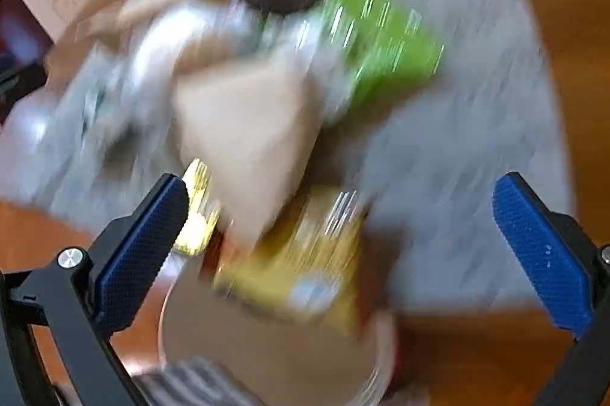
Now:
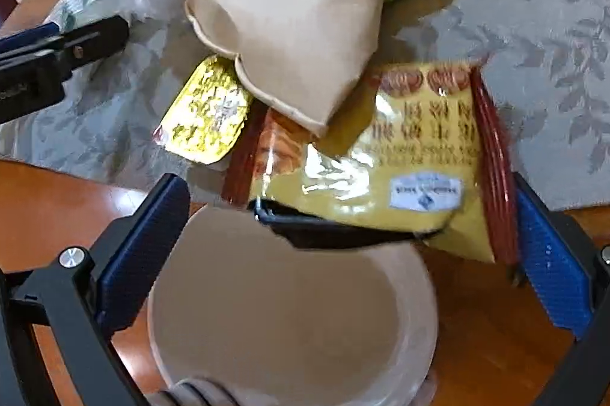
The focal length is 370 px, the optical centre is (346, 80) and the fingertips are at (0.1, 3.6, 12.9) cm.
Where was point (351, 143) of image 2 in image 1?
[277, 249]
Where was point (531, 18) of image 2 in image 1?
[452, 139]
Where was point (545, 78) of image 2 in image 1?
[446, 199]
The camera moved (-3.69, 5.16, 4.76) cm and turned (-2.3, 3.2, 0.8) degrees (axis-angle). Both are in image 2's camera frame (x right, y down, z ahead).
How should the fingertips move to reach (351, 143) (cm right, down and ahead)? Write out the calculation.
In image 1: (277, 249)
Lens distortion: too large to triangulate
Depth by eye ≈ 10.4 cm
Right of the camera = (x - centre x) × depth / focal length = (351 - 346) × 10.4 / 370 = 0.1 cm
Down from the camera = (y - centre y) × depth / focal length = (143 - 80) × 10.4 / 370 = 1.8 cm
From the fingertips = (right, down, depth) - fingertips = (0.1, 1.8, 10.4) - (0.1, 3.6, 12.9) = (0.0, -1.8, -2.5) cm
Between the fingers? no
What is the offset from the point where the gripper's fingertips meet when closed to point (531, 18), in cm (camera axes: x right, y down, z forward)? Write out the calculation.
In image 1: (452, 139)
Lens distortion: too large to triangulate
Depth by eye ≈ 15.0 cm
Right of the camera ≈ 8.3 cm
Down from the camera ≈ -2.8 cm
From the fingertips = (right, down, depth) - fingertips = (8.3, -2.8, 15.0) - (0.1, 3.6, 12.9) = (8.2, -6.4, 2.1) cm
Between the fingers? no
